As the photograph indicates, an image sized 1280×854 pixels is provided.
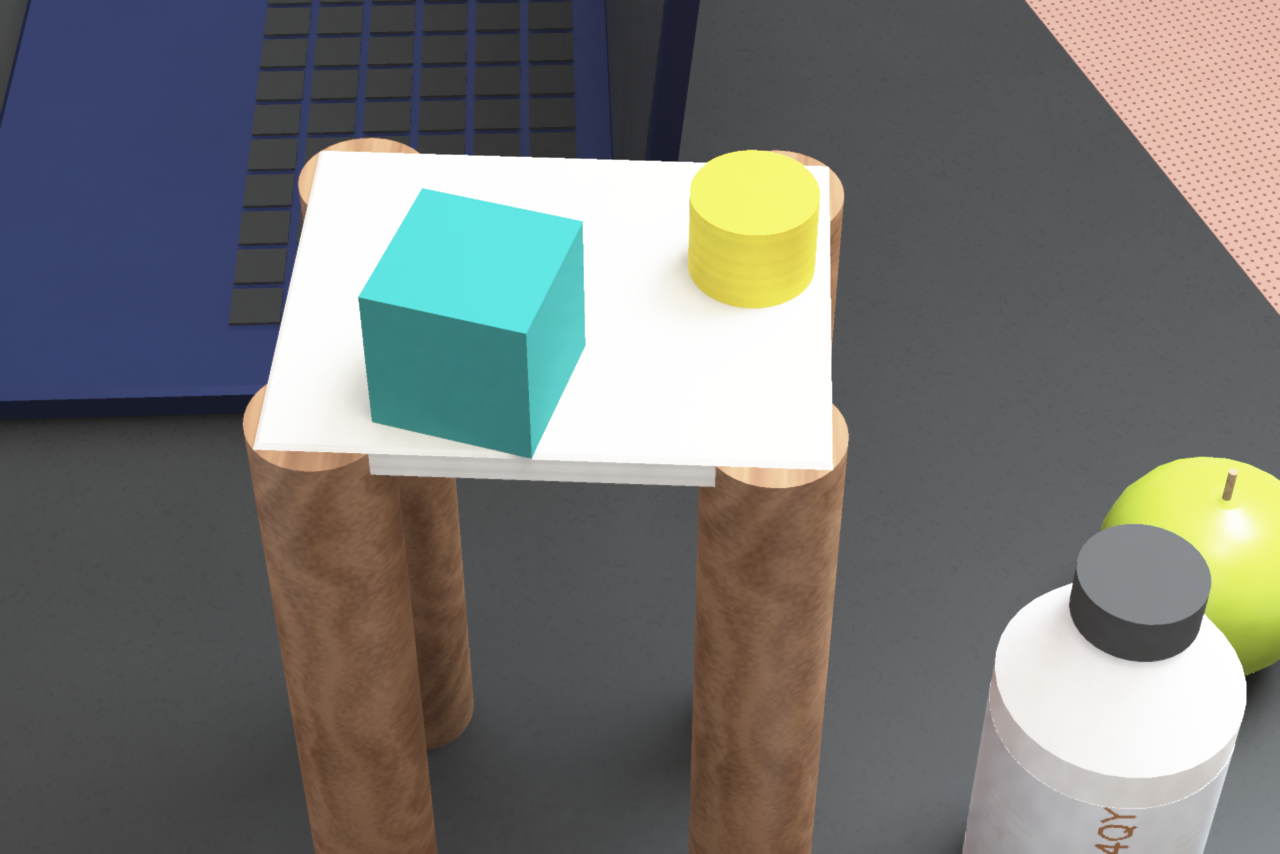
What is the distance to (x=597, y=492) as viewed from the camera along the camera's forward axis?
2.346ft

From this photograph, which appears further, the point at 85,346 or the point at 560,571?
the point at 85,346

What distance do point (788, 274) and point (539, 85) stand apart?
36.2 centimetres

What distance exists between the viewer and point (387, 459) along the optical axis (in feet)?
1.529

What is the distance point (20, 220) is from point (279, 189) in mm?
85

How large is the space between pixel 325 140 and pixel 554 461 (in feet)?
1.229

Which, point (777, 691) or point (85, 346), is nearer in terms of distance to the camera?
point (777, 691)

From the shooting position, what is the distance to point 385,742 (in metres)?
0.527

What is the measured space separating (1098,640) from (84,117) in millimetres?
441

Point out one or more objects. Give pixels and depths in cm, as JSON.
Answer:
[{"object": "cube", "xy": [474, 321], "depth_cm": 44.1}]

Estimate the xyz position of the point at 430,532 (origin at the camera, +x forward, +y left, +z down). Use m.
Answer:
(0.589, 0.052, 0.026)

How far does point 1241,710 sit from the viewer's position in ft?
1.809

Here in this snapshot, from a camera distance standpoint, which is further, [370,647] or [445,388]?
[370,647]

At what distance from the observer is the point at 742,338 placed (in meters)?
0.487

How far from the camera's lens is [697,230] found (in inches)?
19.15

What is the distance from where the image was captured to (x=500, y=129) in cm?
81.7

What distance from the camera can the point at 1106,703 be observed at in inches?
21.14

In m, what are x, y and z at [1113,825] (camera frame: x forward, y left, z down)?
(0.552, -0.110, 0.093)
